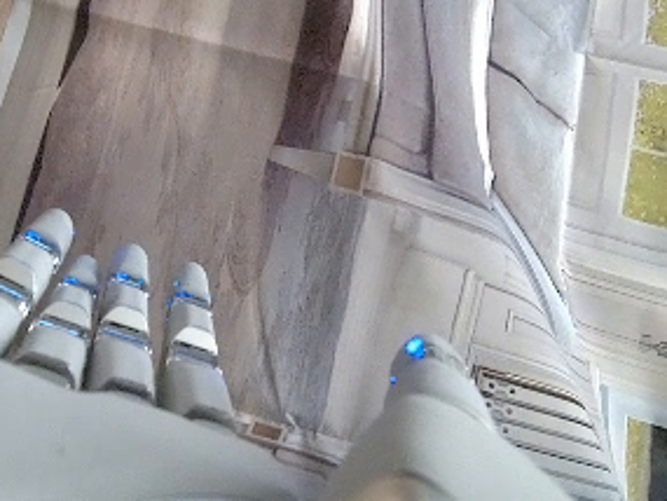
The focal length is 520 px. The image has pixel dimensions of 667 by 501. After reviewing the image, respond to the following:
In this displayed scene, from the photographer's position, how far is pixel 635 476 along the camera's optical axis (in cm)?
61.6

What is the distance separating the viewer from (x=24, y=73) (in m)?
0.353

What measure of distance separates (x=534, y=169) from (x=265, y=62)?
325 mm

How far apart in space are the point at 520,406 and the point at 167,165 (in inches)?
12.36

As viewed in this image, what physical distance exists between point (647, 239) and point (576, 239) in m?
0.075

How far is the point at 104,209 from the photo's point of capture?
34.9 cm

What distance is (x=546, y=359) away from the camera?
44.7 cm

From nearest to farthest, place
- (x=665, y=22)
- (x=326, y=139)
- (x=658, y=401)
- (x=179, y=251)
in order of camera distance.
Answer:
(x=179, y=251) < (x=326, y=139) < (x=658, y=401) < (x=665, y=22)

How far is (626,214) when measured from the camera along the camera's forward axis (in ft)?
2.140

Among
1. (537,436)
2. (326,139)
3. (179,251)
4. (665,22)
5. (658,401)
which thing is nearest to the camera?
(179,251)

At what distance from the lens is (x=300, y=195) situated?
0.389 meters

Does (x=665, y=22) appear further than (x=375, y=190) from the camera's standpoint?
Yes

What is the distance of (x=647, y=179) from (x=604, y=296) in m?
0.133

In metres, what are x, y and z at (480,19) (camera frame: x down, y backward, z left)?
(-0.218, -0.590, -0.143)

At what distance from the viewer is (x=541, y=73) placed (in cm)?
64.5

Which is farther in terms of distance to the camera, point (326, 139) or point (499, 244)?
point (499, 244)

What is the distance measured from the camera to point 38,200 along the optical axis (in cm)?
33.7

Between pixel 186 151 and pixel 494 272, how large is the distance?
25.1cm

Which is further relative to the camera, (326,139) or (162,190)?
(326,139)

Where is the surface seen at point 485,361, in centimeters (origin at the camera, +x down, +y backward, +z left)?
(7.8, -42.0, -10.8)

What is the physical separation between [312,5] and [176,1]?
0.340 ft

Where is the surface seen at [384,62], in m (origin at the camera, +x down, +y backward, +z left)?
(-0.133, -0.423, -0.035)

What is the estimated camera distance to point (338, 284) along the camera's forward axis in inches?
15.22
